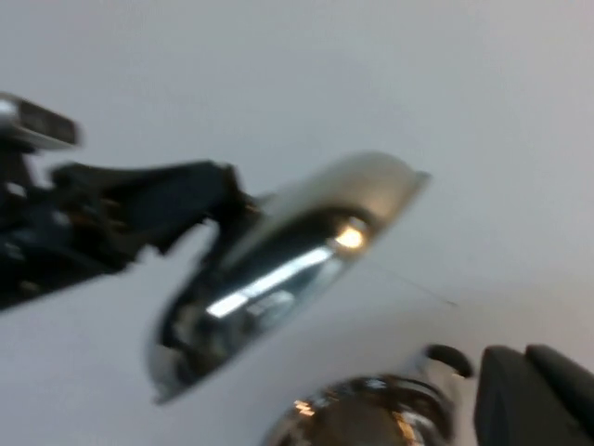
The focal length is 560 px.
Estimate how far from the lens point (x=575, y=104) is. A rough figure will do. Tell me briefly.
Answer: The z-distance from the camera to point (x=575, y=104) is 52 centimetres.
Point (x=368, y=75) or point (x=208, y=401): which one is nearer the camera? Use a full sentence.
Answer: Out of point (x=368, y=75) and point (x=208, y=401), closest to the camera is point (x=368, y=75).
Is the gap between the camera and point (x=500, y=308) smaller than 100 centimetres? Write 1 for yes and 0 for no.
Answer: 1
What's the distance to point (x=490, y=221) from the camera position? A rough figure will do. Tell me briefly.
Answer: The distance between the lens and point (x=490, y=221) is 59 centimetres.
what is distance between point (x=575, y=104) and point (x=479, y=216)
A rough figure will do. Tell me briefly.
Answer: From point (x=575, y=104) to point (x=479, y=216) it is 14 centimetres.
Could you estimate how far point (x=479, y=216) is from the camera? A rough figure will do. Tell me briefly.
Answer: The camera is separated from point (x=479, y=216) by 59 centimetres.
